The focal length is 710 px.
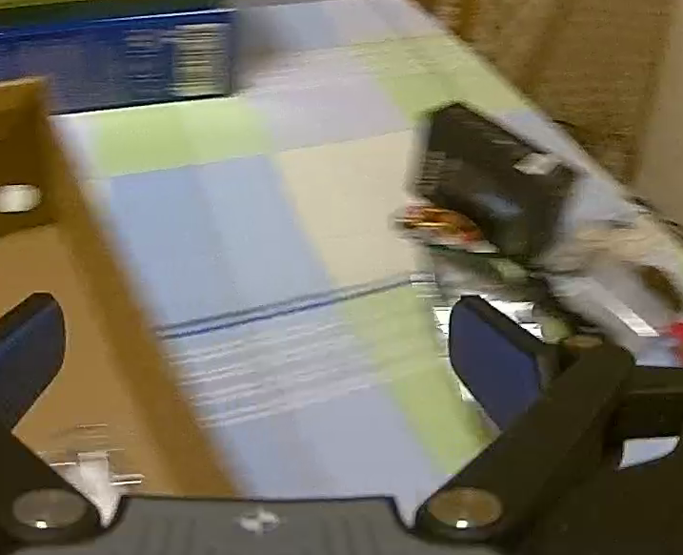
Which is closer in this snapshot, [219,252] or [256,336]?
[256,336]

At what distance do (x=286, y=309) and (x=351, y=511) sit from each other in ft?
1.406

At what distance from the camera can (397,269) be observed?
53.5 cm

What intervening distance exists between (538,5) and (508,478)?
3.098ft

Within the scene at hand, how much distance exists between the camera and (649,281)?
50.9 centimetres

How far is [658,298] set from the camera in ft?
1.646

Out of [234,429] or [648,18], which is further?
[648,18]

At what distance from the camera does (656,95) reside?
3.621 ft

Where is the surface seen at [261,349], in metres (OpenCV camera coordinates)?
(-0.052, 0.048, 0.465)

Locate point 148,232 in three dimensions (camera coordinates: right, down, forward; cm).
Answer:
(-14.6, -3.2, 52.4)

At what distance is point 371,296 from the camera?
20.18 inches

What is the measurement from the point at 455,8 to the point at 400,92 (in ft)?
0.873

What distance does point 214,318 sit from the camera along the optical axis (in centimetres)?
47.7

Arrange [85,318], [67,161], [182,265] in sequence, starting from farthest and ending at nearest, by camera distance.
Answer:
[182,265] > [85,318] > [67,161]

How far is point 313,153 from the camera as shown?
62.0 centimetres

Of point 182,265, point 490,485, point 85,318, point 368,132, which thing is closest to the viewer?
point 490,485

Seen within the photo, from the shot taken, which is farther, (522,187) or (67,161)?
(522,187)

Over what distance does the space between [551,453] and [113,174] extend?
1.775 ft

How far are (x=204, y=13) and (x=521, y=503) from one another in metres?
0.601

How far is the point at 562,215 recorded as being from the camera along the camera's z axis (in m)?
0.518

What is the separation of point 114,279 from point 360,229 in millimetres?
247

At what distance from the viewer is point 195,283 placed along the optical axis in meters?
0.495

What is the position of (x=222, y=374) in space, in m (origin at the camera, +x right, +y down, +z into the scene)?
(-0.074, 0.063, 0.446)
